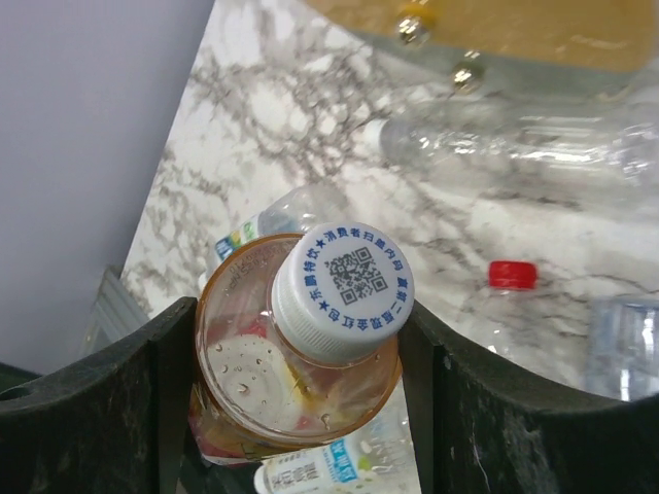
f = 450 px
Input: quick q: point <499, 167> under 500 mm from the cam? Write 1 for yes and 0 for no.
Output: 1
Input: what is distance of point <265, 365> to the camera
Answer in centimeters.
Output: Close to 11.7 cm.
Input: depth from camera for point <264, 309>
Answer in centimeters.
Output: Depth: 12.3 cm.
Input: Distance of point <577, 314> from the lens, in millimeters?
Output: 314 mm or so.
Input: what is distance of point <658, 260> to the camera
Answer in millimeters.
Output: Estimated at 289 mm.
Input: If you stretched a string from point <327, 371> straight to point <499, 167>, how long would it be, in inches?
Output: That's roughly 11.4 in.
